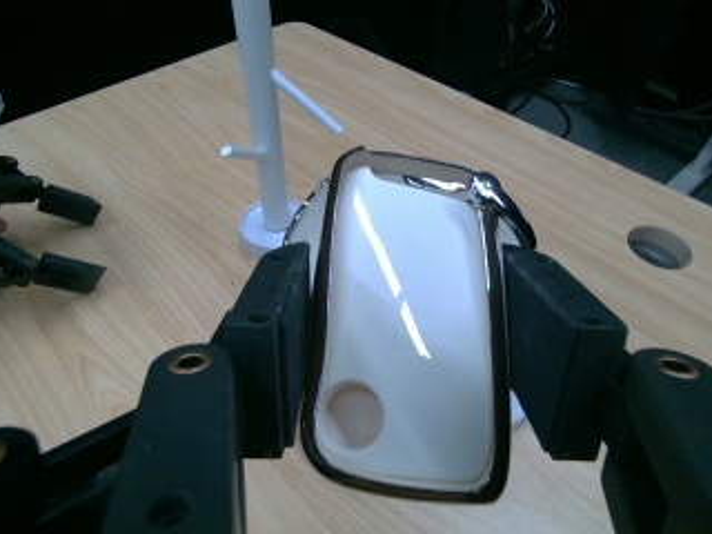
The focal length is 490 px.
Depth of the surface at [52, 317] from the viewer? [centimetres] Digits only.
33.5
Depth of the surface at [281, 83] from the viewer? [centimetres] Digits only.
28.8
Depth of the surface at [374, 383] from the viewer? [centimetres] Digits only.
8.8
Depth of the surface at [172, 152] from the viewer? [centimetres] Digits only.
46.4
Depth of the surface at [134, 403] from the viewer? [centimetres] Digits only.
29.4
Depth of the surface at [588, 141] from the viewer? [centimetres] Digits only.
161.1
